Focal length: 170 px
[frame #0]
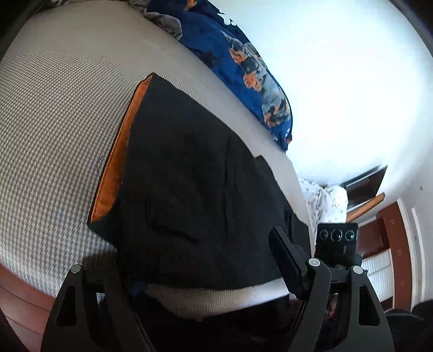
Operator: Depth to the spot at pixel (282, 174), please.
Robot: ~0.607 m
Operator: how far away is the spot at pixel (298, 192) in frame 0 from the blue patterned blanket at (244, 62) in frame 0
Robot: ~0.670 m
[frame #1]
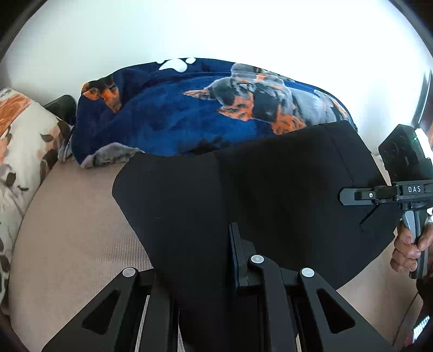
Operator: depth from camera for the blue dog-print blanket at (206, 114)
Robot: ~0.256 m
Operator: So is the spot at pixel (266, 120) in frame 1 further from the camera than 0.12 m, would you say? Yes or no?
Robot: yes
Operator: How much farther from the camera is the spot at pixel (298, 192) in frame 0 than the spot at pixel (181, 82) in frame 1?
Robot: 0.543 m
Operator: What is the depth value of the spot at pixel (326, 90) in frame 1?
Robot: ~0.404 m
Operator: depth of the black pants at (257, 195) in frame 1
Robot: ~0.151 m
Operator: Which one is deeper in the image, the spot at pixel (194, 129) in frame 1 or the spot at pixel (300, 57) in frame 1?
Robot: the spot at pixel (300, 57) in frame 1
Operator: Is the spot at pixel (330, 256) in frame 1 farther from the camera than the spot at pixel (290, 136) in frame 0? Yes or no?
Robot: no
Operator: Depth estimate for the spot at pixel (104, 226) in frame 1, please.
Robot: ~0.179 m
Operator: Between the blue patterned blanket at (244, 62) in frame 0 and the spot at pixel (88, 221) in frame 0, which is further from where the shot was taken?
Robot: the blue patterned blanket at (244, 62) in frame 0
